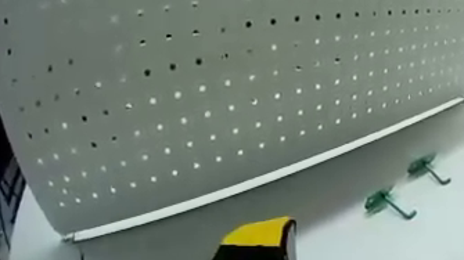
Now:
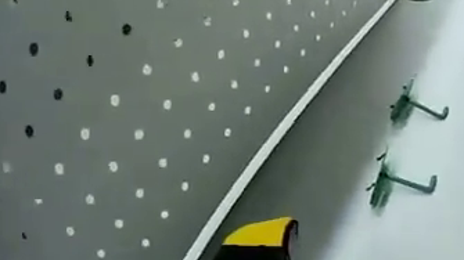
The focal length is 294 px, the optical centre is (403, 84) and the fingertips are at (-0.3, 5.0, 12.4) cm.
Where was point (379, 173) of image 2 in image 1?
[379, 193]
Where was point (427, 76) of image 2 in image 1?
[450, 157]
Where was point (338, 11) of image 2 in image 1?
[392, 98]
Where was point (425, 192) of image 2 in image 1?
[406, 218]
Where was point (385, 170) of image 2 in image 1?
[386, 195]
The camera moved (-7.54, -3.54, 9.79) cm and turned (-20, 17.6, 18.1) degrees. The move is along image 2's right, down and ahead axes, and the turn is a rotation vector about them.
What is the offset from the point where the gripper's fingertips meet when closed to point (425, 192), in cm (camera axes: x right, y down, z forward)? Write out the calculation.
In image 1: (406, 218)
Lens distortion: noticeable, but triangulation still works here
With the camera's turn undone = (406, 218) rotated by (20, -17.6, -18.1) degrees = (342, 117)
Disparity in x = 342 - 425 = -83 px
Pixels from centre = 342 - 403 = -61 px
Depth = (focal length * move right - pixels from centre * move ahead) / disparity = (294 * (-7.54) - (-61) * 9.79) / (-83) = (-2216.76 - (-597.19)) / (-83) = -1619.57 / (-83) = 19.5 cm
Right of the camera: about 1.6 cm
Down from the camera: about 7.6 cm
From the fingertips = (right, down, depth) - fingertips = (1.6, 7.6, 19.5) - (-0.3, 5.0, 12.4) = (1.9, 2.6, 7.1) cm
Between the fingers? no
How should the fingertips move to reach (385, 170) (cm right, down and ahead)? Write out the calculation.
In image 1: (386, 195)
Lens distortion: small
With the camera's turn undone = (386, 195) rotated by (20, -17.6, -18.1) degrees = (316, 105)
Disparity in x = 316 - 385 = -69 px
Pixels from centre = 316 - 403 = -87 px
Depth = (focal length * move right - pixels from centre * move ahead) / disparity = (294 * (-7.54) - (-87) * 9.79) / (-69) = (-2216.76 - (-851.73)) / (-69) = -1365.03 / (-69) = 19.8 cm
Right of the camera: about -1.2 cm
Down from the camera: about 6.1 cm
From the fingertips = (right, down, depth) - fingertips = (-1.2, 6.1, 19.8) - (-0.3, 5.0, 12.4) = (-0.9, 1.1, 7.4) cm
Between the fingers? no
